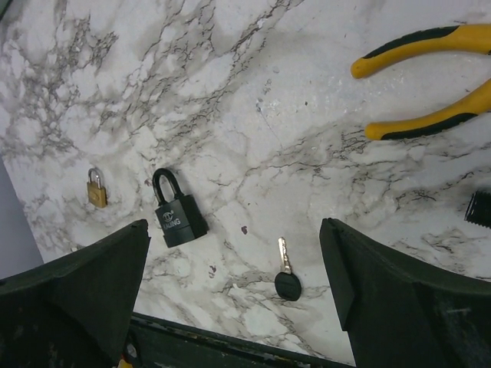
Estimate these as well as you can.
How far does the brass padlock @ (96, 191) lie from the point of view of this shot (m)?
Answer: 0.441 metres
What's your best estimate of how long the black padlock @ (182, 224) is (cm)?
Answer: 8.7 centimetres
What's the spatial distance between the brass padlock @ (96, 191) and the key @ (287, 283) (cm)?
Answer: 31.5 centimetres
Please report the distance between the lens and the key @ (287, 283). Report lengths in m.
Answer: 0.289 metres
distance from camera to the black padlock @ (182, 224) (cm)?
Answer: 32.1 centimetres
